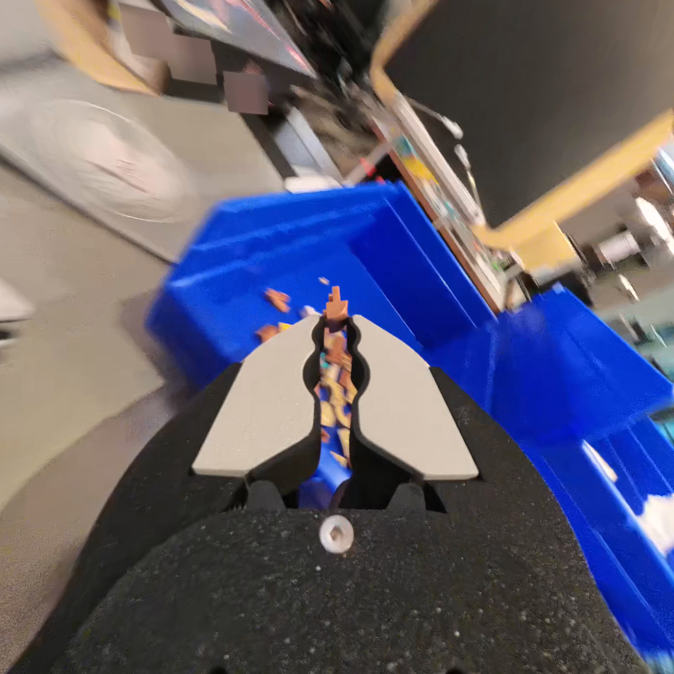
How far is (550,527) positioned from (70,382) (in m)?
0.229

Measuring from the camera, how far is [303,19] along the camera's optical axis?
10.020 feet

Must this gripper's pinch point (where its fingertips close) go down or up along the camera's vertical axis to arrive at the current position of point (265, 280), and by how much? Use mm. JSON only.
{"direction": "up", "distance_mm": 42}

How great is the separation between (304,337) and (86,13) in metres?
0.458

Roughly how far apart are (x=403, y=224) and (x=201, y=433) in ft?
1.137

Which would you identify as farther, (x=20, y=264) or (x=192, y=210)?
(x=192, y=210)

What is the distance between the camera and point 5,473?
0.451 ft

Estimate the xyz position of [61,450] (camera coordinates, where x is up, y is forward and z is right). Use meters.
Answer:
(-0.062, 0.153, -0.149)

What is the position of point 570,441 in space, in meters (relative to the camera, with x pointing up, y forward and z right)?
(-0.064, 0.174, 0.143)

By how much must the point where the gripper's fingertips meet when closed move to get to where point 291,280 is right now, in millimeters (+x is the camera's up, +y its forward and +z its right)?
(49, 144, -46)

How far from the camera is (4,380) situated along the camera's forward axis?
0.150 m

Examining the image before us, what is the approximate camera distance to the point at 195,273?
6.27 inches

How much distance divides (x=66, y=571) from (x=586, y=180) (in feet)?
1.979

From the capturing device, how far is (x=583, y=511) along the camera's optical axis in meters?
0.188

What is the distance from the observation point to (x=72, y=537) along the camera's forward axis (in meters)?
0.143

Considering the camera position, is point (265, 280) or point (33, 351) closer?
point (33, 351)

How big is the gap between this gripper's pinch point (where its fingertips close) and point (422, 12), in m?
0.466

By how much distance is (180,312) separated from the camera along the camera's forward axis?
156 millimetres

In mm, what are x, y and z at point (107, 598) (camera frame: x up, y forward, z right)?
(-39, 42, -34)

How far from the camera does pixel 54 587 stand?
0.436 ft

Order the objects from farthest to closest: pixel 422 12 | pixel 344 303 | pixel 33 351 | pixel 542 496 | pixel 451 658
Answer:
pixel 422 12
pixel 33 351
pixel 344 303
pixel 542 496
pixel 451 658

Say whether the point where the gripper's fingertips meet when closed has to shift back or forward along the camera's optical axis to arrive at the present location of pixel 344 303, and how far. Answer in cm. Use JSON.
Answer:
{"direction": "back", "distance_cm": 2.1}

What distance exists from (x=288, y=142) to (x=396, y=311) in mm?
337

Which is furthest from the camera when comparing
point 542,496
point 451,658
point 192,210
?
point 192,210

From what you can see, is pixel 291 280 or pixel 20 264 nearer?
pixel 20 264

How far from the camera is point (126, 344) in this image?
0.194 meters

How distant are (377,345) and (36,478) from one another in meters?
0.185
